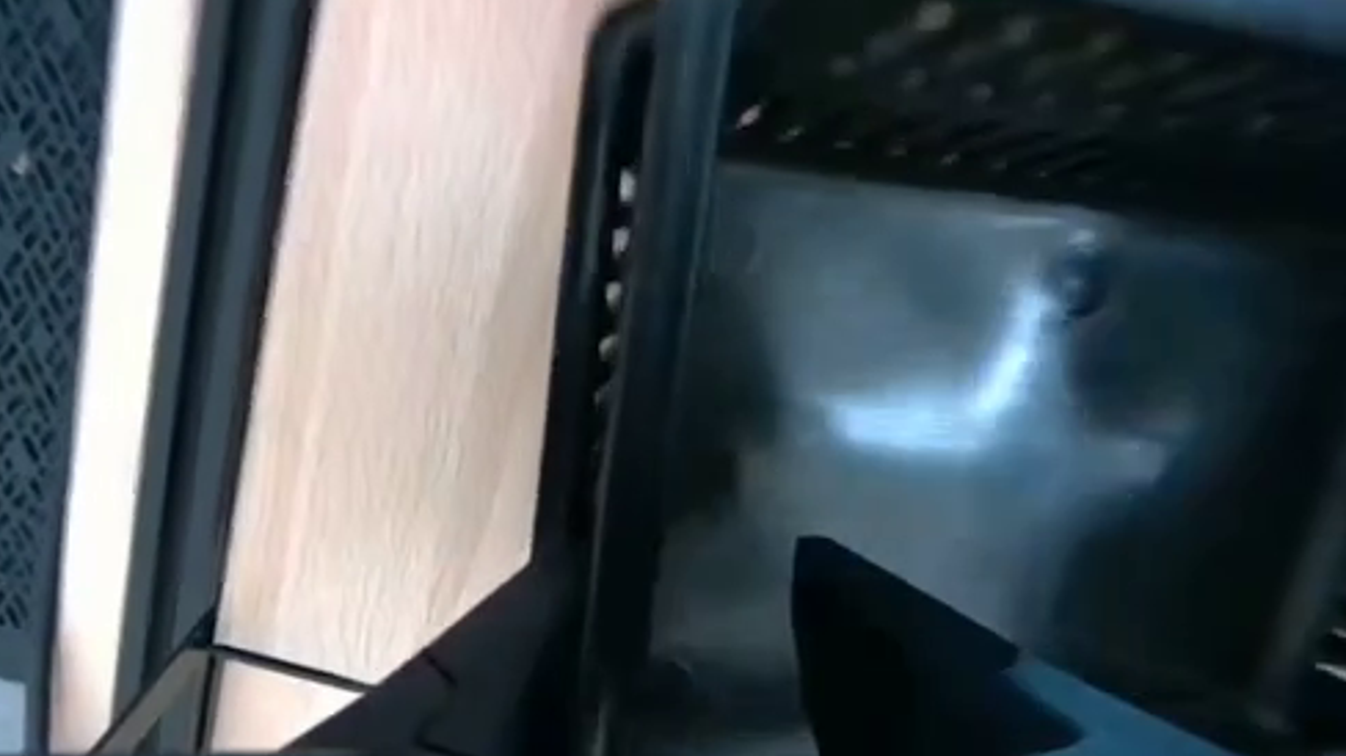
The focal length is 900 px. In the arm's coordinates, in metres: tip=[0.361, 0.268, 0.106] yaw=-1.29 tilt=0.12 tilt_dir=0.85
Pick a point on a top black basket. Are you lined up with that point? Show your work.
Top black basket: at (1013, 418)
Spot straight below the gripper: (684, 481)
Gap right in the image ≈ 0.058 m
Gap up in the image ≈ 0.008 m
Image right, in the arm's axes = (cos(yaw), sin(yaw)) = (cos(-1.29), sin(-1.29)) = (0.277, -0.961)
Image up, in the arm's axes = (-sin(yaw), cos(yaw)) = (0.961, 0.277)
Move = gap right × image right + gap up × image up = 0.058 × (0.277, -0.961) + 0.008 × (0.961, 0.277) = (0.024, -0.054) m
New position = tip + move = (0.361, 0.268) + (0.024, -0.054) = (0.385, 0.214) m
Length of the move = √(0.024² + (-0.054)²) = 0.059 m
Lined up (within 0.02 m)? 0.059 ≥ 0.02, so no
